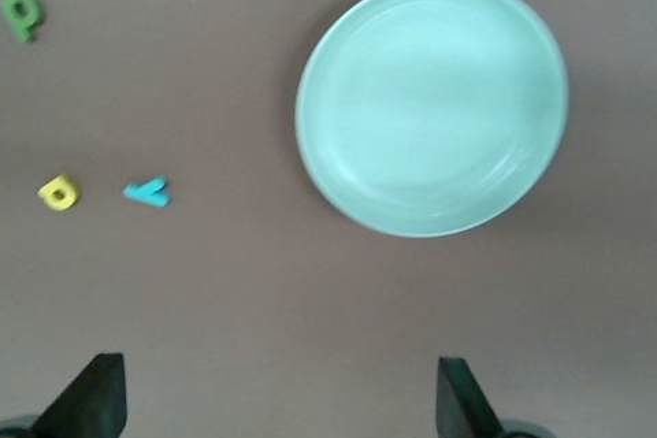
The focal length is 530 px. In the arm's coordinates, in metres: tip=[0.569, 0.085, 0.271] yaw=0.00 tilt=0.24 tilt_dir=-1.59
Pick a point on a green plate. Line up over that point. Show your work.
Green plate: pixel (431, 107)
Where the gripper would land: (303, 138)
Gap right in the image ≈ 0.099 m
Gap up in the image ≈ 0.018 m
Image right, in the arm's axes = (cos(yaw), sin(yaw)) = (cos(0.00), sin(0.00)) = (1.000, 0.000)
Image up, in the arm's axes = (-sin(yaw), cos(yaw)) = (0.000, 1.000)
Move = gap right * image right + gap up * image up = 0.099 * (1.000, 0.000) + 0.018 * (0.000, 1.000) = (0.099, 0.018) m
Goal = tip + move = (0.569, 0.085) + (0.099, 0.018) = (0.668, 0.103) m
Distance to move = sqrt(0.099^2 + 0.018^2) = 0.101 m
Lined up to begin with (within 0.02 m)? 0.101 >= 0.02, so no
